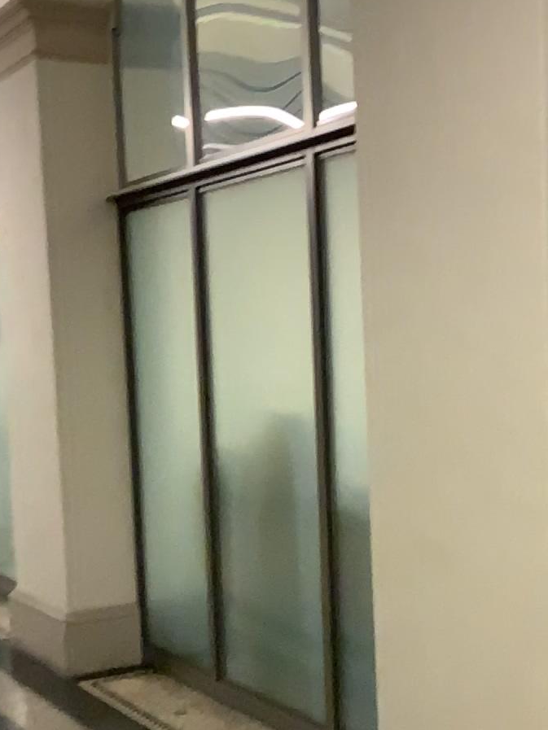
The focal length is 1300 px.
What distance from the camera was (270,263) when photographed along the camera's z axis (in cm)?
489

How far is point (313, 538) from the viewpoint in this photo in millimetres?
4623

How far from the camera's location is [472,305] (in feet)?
10.3

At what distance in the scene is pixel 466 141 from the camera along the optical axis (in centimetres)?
314

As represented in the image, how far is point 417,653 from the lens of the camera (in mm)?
3413

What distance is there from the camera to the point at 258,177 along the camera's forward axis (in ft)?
16.3

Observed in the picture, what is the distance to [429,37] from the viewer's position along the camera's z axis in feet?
10.8

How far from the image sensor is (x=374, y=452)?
11.7 feet
